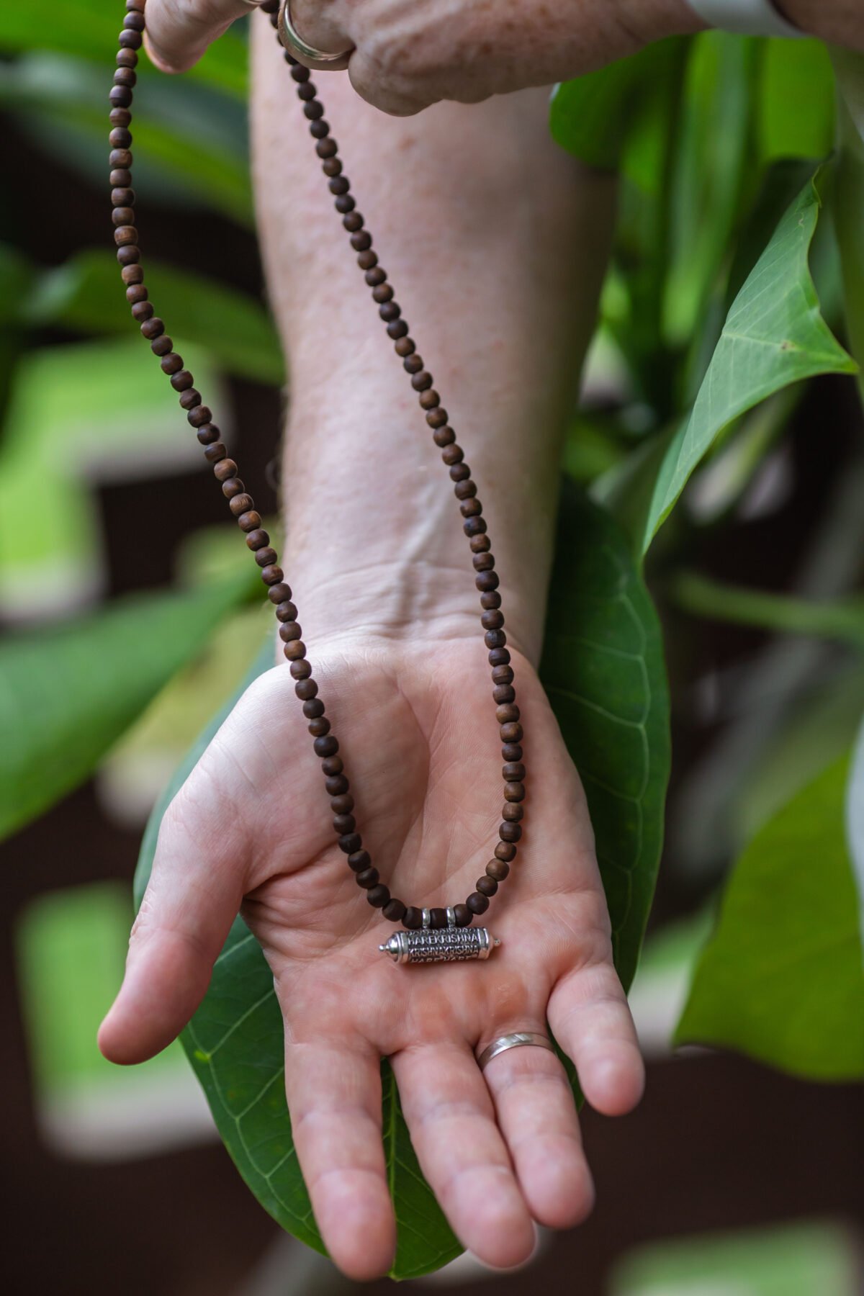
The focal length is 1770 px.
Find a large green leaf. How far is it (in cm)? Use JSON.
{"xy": [628, 849], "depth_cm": 52.0}
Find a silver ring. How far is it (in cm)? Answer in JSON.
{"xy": [513, 1043], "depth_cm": 47.5}
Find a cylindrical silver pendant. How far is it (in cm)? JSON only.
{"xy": [439, 945], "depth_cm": 49.0}
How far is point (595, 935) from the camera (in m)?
0.488
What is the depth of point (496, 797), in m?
0.523
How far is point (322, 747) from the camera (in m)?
0.497
